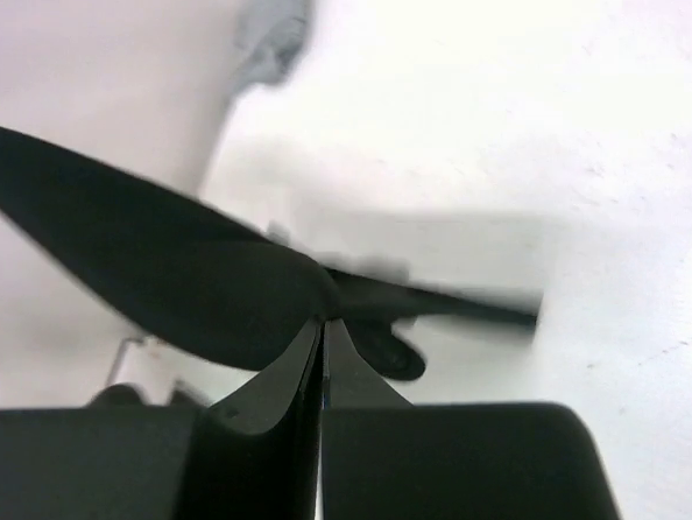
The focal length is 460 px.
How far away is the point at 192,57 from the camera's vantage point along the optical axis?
81.7 cm

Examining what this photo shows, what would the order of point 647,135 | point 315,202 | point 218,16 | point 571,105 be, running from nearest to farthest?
point 647,135 → point 571,105 → point 315,202 → point 218,16

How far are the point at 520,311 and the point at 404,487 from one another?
1.196ft

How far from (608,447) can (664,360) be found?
0.067 meters

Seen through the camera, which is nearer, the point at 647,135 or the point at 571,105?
the point at 647,135

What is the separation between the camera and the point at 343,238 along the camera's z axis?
524 mm

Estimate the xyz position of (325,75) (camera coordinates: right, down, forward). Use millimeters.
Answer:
(-29, -260, 646)

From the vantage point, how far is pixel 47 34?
654 mm

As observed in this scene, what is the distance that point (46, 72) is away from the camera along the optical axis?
65.9 centimetres

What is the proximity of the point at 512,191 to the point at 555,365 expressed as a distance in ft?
0.502

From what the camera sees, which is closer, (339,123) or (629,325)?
(629,325)

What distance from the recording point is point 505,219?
1.312 ft

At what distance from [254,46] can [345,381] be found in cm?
79.6

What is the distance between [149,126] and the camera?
2.552 ft

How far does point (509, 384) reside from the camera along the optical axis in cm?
35.5

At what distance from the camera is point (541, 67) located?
0.422 m

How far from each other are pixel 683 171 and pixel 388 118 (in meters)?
0.302

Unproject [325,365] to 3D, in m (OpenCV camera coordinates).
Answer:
(-0.005, 0.023, 0.101)

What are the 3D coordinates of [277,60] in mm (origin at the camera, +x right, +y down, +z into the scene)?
(-105, -308, 706)

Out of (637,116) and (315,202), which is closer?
(637,116)

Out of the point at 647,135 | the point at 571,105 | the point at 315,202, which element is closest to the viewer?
the point at 647,135

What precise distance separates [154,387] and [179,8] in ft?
2.095

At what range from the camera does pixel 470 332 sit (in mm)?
390
